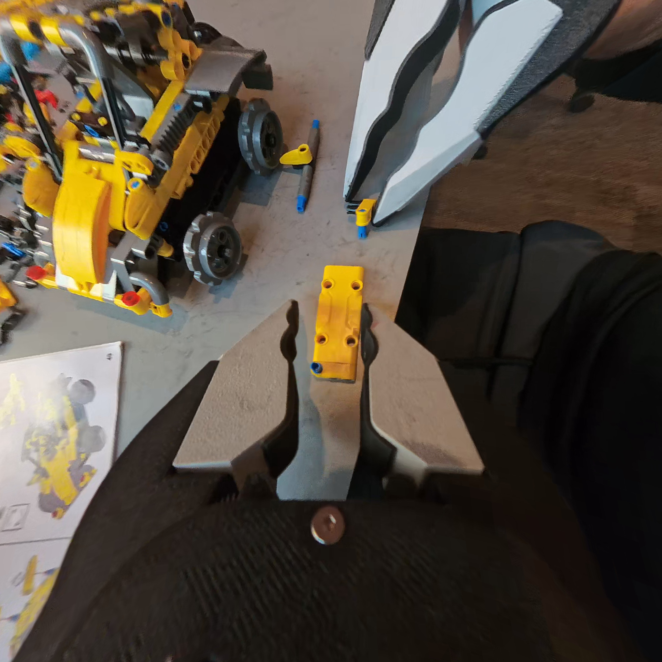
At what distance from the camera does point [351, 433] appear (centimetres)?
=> 14.3 cm
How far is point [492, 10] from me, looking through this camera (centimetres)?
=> 11.0 cm
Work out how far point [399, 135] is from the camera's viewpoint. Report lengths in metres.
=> 0.187 m
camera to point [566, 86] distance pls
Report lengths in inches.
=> 39.6 in
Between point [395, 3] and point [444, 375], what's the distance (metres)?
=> 0.167 m
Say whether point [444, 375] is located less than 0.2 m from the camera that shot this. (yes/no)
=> Yes
